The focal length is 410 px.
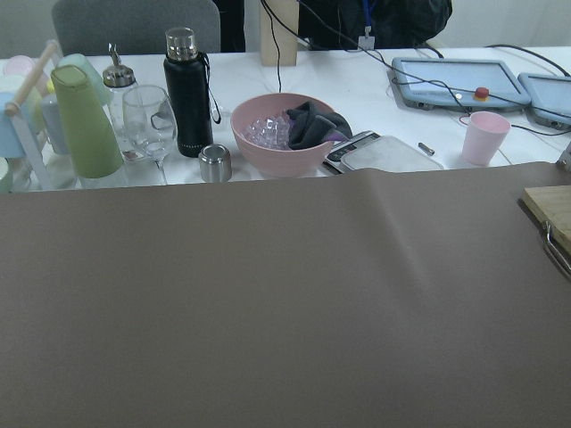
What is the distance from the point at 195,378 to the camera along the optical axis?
0.394 meters

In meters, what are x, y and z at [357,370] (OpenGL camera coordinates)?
(0.070, -0.151, -0.405)

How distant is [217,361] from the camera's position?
0.408m

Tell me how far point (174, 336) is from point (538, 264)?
43.8cm

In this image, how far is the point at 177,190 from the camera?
0.585 metres

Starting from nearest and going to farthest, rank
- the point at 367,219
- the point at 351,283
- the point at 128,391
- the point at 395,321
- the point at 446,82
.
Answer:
the point at 128,391 → the point at 395,321 → the point at 351,283 → the point at 367,219 → the point at 446,82

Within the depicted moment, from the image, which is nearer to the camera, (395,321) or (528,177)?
(395,321)

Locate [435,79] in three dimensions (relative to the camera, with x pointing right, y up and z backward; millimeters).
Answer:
(368, 336, -1020)

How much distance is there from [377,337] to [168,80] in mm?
537

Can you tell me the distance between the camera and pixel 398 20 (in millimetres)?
1180

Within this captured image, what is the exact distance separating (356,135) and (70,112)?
522 mm

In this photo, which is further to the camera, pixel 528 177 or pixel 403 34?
pixel 403 34

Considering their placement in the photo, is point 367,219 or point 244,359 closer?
point 244,359

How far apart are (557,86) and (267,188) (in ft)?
2.818

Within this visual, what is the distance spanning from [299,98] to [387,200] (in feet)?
1.042

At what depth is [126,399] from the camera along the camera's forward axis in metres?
0.379

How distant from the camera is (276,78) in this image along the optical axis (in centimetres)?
106.0

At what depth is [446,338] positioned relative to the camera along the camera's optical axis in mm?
434

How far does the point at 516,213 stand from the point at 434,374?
29.0 centimetres

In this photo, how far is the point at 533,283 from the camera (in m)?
0.488

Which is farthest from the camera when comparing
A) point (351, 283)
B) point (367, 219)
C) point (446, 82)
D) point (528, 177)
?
point (446, 82)

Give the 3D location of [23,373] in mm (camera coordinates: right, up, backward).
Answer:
(-249, -149, -392)

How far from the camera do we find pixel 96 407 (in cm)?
37.2
